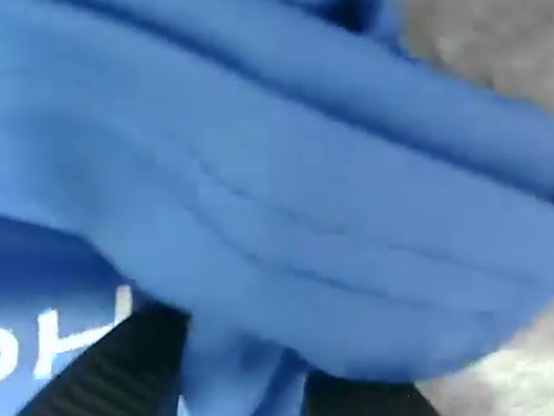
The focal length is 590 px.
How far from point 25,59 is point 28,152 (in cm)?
1.6

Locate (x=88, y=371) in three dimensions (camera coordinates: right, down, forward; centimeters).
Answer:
(-3.1, 2.7, 9.8)

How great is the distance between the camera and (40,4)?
0.079 meters

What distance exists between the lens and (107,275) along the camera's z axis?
11.0cm

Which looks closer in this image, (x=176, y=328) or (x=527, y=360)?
(x=176, y=328)

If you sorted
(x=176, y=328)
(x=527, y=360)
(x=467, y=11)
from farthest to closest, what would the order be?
1. (x=527, y=360)
2. (x=176, y=328)
3. (x=467, y=11)

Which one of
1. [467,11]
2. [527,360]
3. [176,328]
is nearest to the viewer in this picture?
[467,11]

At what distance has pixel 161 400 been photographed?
0.096 m

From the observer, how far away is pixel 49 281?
10.9cm

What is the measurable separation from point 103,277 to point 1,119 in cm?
3.5

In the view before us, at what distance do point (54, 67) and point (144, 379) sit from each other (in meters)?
0.051

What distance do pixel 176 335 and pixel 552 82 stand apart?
0.078 m

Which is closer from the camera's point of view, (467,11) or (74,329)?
(467,11)

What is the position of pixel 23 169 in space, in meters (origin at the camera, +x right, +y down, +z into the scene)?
(-0.041, -0.006, 0.095)

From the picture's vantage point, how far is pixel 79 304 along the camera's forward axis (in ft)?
0.369

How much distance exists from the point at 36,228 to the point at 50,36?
0.038m

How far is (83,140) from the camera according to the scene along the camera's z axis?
3.65 inches

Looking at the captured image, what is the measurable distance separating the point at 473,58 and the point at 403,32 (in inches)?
0.50

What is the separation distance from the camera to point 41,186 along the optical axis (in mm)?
97

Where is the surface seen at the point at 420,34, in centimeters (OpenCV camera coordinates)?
(2.1, -2.5, 8.7)

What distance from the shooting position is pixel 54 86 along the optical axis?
8.7 cm

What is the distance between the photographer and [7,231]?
0.104m
